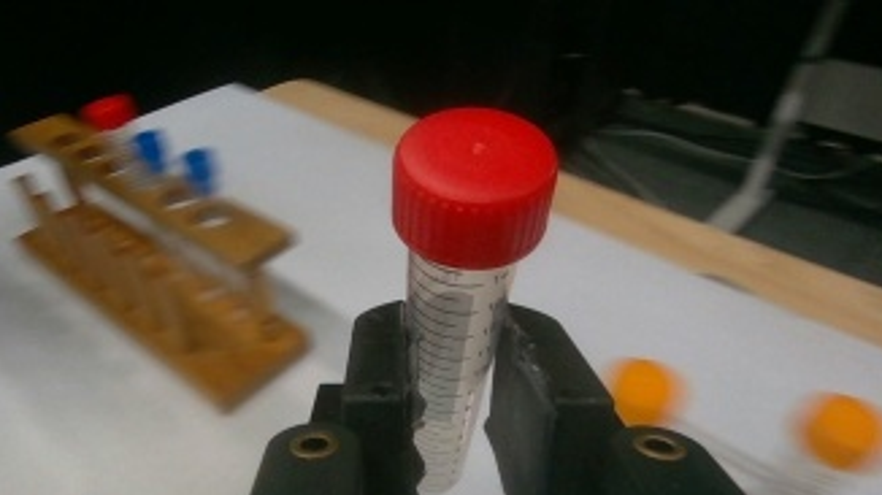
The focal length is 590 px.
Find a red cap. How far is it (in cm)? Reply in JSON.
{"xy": [477, 158], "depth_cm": 6.4}
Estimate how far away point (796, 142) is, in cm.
179.3
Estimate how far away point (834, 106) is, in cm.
138.3
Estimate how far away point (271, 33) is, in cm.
136.6
